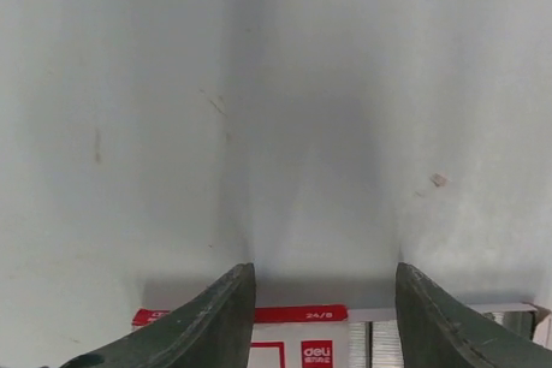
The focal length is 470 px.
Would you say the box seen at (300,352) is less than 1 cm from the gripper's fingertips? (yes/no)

no

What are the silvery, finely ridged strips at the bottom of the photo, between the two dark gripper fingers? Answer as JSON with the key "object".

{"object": "staples"}

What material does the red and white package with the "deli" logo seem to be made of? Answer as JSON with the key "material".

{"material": "cardboard"}

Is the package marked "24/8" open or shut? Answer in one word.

open

